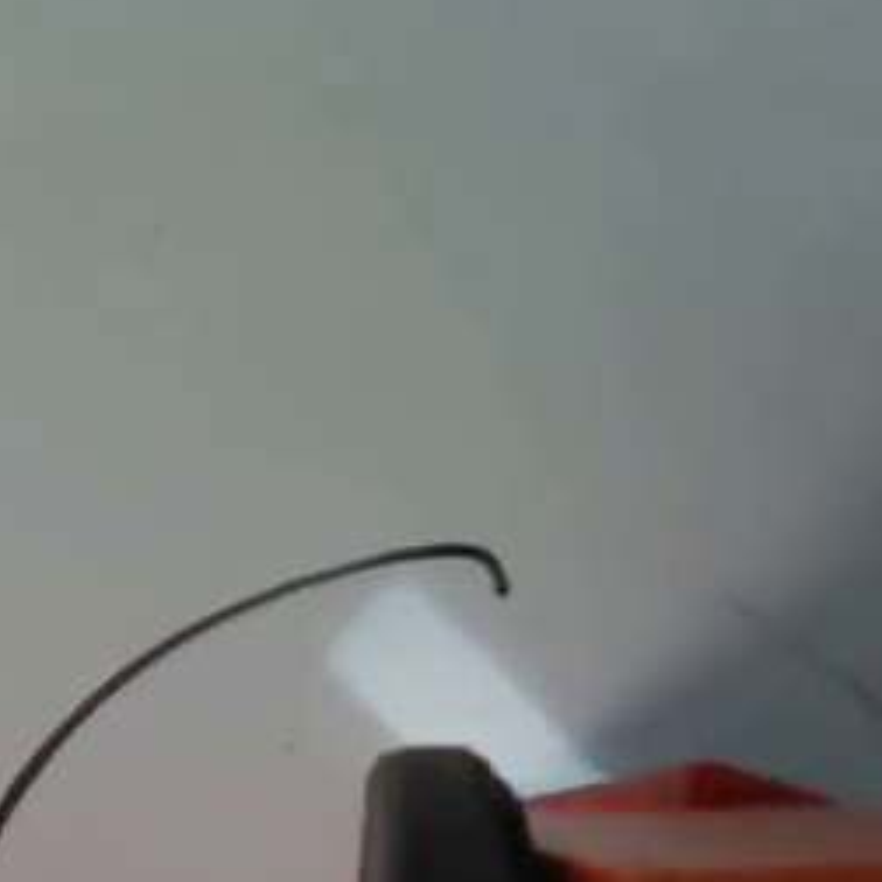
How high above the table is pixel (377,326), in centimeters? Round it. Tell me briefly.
Relative to the table, the height of pixel (377,326) is 0 cm.
